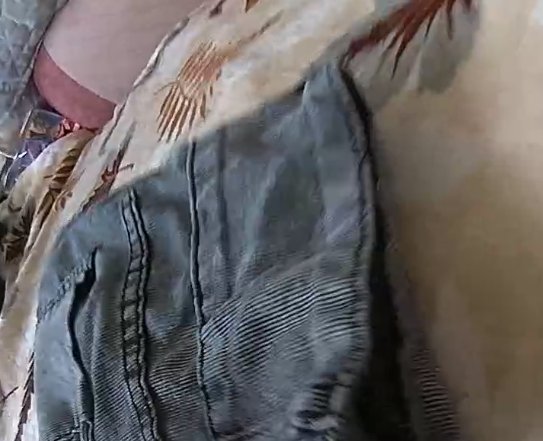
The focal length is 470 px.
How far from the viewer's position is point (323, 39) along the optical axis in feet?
0.93

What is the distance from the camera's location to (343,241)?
146mm

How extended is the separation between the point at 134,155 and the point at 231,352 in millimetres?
346

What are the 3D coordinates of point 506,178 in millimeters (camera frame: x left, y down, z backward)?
(-75, -18, -139)

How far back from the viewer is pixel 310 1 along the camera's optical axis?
332mm

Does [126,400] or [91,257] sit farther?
[91,257]

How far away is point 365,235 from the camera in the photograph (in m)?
0.14

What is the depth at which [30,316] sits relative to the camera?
510 millimetres

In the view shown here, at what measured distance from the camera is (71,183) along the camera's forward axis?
66.6cm

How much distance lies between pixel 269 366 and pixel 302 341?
1.5 centimetres

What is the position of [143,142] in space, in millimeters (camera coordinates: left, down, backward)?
(126, -84, -456)

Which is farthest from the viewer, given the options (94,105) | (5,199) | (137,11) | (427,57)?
(5,199)

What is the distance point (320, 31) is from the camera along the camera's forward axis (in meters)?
0.29

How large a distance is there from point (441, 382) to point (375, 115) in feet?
0.42

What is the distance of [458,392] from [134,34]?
67.8 centimetres

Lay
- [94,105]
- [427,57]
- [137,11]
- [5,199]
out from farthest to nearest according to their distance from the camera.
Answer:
[5,199], [94,105], [137,11], [427,57]

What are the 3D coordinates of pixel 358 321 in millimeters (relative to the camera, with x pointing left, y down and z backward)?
(-24, 27, -123)

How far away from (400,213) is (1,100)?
0.78 metres

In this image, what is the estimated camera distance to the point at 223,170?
0.668 feet

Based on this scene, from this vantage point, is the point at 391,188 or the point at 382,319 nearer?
the point at 382,319

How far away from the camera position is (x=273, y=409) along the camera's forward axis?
0.13 meters

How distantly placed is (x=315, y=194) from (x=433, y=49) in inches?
3.93

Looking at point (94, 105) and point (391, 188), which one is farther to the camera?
point (94, 105)
